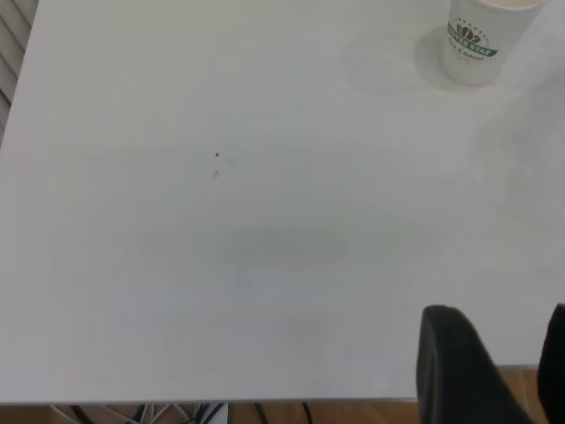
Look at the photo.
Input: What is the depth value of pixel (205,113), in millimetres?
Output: Roughly 591 mm.
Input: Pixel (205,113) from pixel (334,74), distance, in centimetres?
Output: They're about 14.5 cm apart.
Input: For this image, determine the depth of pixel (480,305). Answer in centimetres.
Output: Approximately 48.7 cm.
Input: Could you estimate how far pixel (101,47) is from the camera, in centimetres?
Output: Around 63.7 cm.
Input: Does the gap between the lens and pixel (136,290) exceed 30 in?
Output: no
